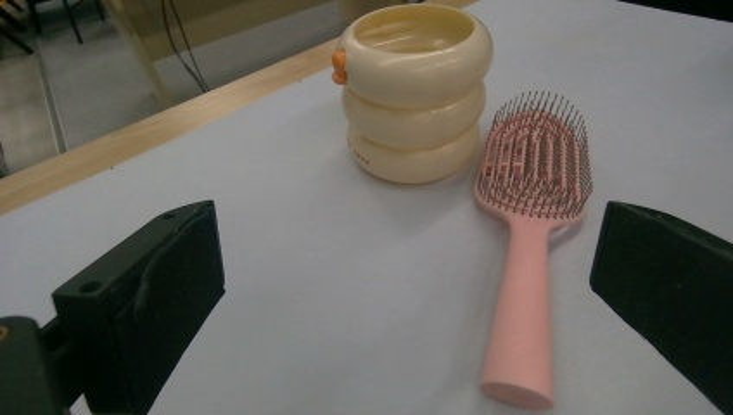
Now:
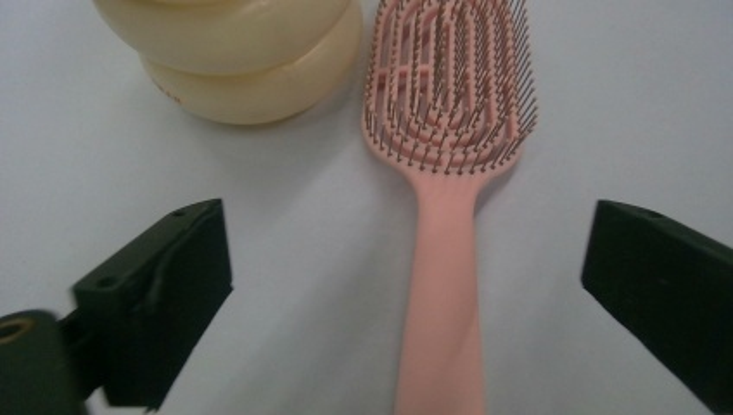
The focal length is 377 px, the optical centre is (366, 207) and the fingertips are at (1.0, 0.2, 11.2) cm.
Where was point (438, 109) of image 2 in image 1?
[525, 184]
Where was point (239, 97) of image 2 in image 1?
[405, 163]
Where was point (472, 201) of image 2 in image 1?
[546, 234]
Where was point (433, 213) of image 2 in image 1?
[519, 238]
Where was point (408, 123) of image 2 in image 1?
[506, 190]
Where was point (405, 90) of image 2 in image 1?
[504, 175]
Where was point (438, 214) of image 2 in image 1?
[523, 239]
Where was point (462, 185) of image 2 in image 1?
[540, 223]
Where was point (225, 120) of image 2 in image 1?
[390, 178]
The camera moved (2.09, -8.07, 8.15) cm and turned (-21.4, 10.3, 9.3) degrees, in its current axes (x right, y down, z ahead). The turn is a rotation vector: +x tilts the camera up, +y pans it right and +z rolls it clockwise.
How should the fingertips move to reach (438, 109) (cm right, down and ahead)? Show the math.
Same point in image 1: (525, 184)
Lens distortion: small
With the camera's turn undone = (525, 184) rotated by (21.4, -10.3, -9.3) degrees = (444, 16)
Disparity in y = 16 - 109 = -93 px
Pixels from centre = 16 - 207 = -191 px
Depth = (focal length · move down - pixels from centre · move ahead) / disparity = (377 · (-8.07) - (-191) · 8.15) / (-93) = (-3042.39 - (-1556.65)) / (-93) = -1485.74 / (-93) = 16.0 cm
Right of the camera = (x - centre x) · depth / focal length = (438 - 366) · 16.0 / 377 = 3.1 cm
Down from the camera = (y - centre y) · depth / focal length = (109 - 207) · 16.0 / 377 = -4.2 cm
Offset = (right, down, depth) - fingertips = (3.1, -4.2, 16.0) - (1.0, 0.2, 11.2) = (2.1, -4.4, 4.8) cm
Would the fingertips close on that exact spot? no
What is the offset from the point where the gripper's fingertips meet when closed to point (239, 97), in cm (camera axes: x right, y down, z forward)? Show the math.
Same point in image 1: (405, 163)
Lens distortion: small
With the camera's turn undone = (405, 163) rotated by (21.4, -10.3, -9.3) degrees = (316, 6)
Disparity in y = 6 - 97 = -91 px
Pixels from centre = 6 - 207 = -201 px
Depth = (focal length · move down - pixels from centre · move ahead) / disparity = (377 · (-8.07) - (-201) · 8.15) / (-91) = (-3042.39 - (-1638.15)) / (-91) = -1404.24 / (-91) = 15.4 cm
Right of the camera = (x - centre x) · depth / focal length = (239 - 366) · 15.4 / 377 = -5.2 cm
Down from the camera = (y - centre y) · depth / focal length = (97 - 207) · 15.4 / 377 = -4.5 cm
Offset = (right, down, depth) - fingertips = (-5.2, -4.5, 15.4) - (1.0, 0.2, 11.2) = (-6.2, -4.7, 4.2) cm
Would the fingertips close on that exact spot? no
